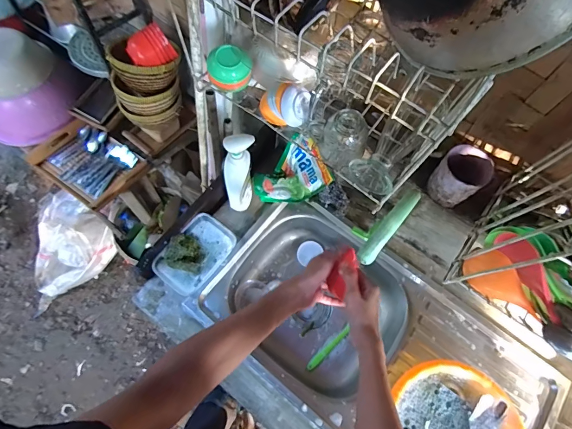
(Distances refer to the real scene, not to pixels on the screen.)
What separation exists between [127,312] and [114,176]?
744 mm

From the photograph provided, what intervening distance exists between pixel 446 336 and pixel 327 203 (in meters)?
0.40

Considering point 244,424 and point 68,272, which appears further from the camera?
point 68,272

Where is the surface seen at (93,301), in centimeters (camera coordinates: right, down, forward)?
(-88.4, 39.6, 161.7)

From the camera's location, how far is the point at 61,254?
151.6cm

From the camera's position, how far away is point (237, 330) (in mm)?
488

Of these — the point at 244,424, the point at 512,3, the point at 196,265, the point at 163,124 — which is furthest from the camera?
the point at 244,424

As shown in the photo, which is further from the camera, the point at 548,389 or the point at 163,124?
the point at 163,124

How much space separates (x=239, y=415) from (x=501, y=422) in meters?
0.92

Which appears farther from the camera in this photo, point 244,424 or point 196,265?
point 244,424

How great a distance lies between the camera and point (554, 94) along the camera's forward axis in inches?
19.56

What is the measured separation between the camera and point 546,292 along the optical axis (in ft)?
1.71

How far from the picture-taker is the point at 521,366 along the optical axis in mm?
773

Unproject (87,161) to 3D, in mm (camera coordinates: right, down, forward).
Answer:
(-663, -178, 1160)

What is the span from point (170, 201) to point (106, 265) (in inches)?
20.30

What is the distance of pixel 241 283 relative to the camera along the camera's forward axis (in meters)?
0.88

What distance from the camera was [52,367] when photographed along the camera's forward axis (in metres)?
1.52

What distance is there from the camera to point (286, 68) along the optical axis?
24.06 inches

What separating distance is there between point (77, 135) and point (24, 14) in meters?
0.45

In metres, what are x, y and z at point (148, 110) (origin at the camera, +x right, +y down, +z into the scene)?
(-0.409, -0.312, 1.029)

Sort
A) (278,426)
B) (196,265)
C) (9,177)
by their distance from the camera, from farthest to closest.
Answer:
(9,177) → (196,265) → (278,426)

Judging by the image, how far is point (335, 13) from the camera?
480 millimetres

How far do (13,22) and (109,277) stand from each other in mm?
1055
